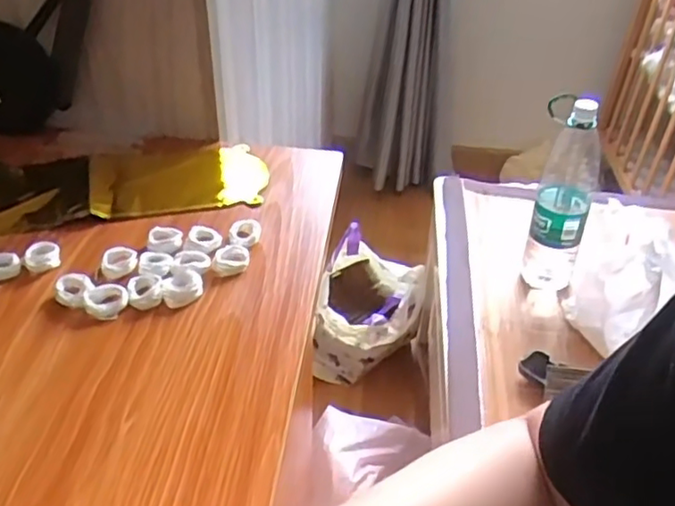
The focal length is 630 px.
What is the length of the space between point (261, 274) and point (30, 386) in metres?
0.189

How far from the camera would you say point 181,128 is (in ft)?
2.486

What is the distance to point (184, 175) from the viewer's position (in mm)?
702

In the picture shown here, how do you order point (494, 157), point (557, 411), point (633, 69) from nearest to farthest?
point (557, 411)
point (633, 69)
point (494, 157)

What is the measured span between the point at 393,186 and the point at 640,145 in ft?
2.844

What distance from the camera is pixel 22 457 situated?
0.383 m

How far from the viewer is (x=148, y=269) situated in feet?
1.679

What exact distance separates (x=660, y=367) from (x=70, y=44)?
628 mm

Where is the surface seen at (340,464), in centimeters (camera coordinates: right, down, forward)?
(0.6, 36.8, 109.8)

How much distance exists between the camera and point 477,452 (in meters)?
0.396

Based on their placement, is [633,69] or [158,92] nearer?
[158,92]

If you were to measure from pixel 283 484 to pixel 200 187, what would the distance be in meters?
0.596

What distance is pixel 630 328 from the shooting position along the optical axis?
0.827m

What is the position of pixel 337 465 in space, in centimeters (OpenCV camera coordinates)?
(0.0, 37.0, 109.9)

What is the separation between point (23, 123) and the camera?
27.84 inches

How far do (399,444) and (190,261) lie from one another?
776 mm

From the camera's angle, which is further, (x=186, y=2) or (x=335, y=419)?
(x=335, y=419)

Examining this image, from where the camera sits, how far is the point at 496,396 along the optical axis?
0.865 meters

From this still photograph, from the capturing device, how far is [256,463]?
1.280 feet

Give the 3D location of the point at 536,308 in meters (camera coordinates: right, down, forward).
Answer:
(0.338, 0.094, 1.056)

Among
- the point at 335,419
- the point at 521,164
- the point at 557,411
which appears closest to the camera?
the point at 557,411

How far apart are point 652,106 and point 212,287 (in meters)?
1.391
